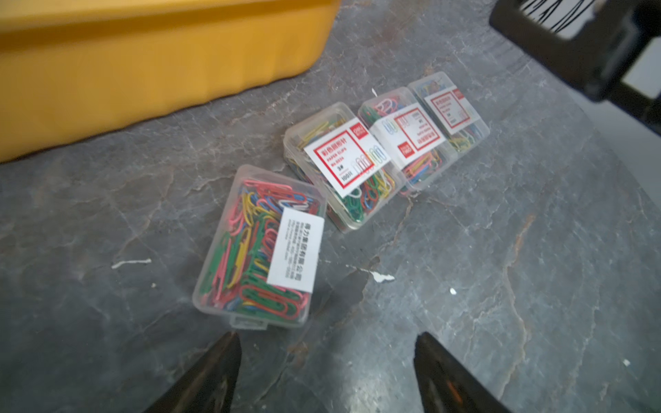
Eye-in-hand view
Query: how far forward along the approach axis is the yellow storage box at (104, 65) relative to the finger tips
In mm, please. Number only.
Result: 41
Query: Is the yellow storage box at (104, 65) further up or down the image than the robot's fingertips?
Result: up
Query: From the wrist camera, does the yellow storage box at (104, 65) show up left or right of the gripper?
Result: left
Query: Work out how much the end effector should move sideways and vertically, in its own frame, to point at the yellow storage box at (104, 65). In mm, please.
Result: left: 87, up: 94
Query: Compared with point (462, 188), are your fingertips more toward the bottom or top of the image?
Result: bottom
